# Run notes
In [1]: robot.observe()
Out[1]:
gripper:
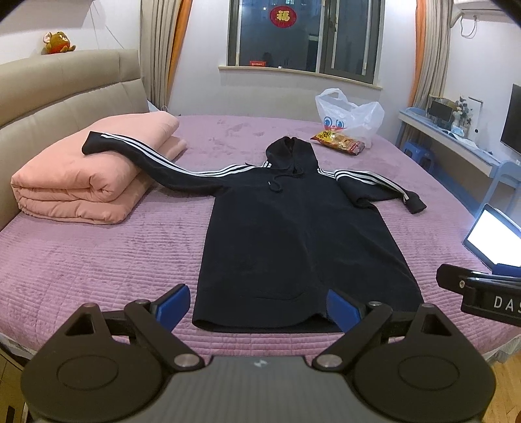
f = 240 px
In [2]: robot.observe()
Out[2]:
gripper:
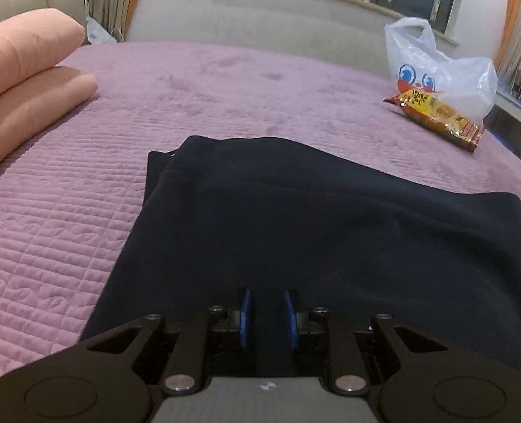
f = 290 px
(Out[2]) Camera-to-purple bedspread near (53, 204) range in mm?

229 mm

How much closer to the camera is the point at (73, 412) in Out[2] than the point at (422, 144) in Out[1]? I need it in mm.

2115 mm

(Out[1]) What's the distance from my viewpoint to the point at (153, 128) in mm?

771 mm

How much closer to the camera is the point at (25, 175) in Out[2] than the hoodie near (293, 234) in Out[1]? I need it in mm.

331 mm

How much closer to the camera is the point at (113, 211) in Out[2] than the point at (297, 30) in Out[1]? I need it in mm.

1561 mm

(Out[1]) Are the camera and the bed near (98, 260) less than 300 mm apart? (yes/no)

no

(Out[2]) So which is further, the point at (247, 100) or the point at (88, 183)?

the point at (247, 100)

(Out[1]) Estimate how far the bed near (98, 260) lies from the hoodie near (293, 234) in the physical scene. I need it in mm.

486 mm

